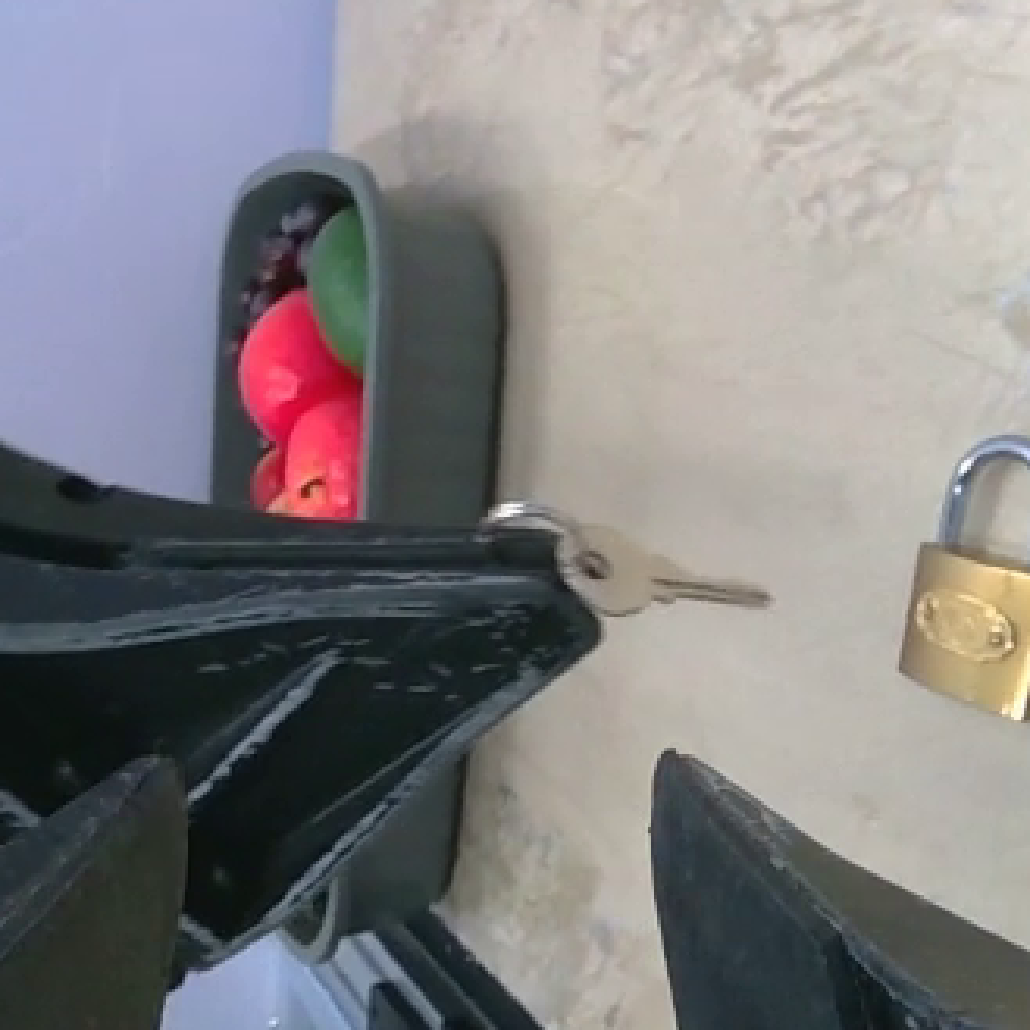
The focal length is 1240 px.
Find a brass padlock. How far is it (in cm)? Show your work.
Location: (987, 624)
Opposite edges: (970, 703), (1023, 439)
Span in the image = √((1023 − 970)² + (703 − 439)²) = 269 px
Physical span ≈ 5.7 cm
Depth = focal length × physical span ÷ span in the image = 1240 × 5.7 ÷ 269 = 26.3 cm
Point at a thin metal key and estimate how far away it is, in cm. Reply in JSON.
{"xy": [612, 571], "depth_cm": 17.2}
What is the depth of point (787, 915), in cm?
9.4
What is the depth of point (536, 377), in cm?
46.9
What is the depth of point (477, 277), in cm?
47.6
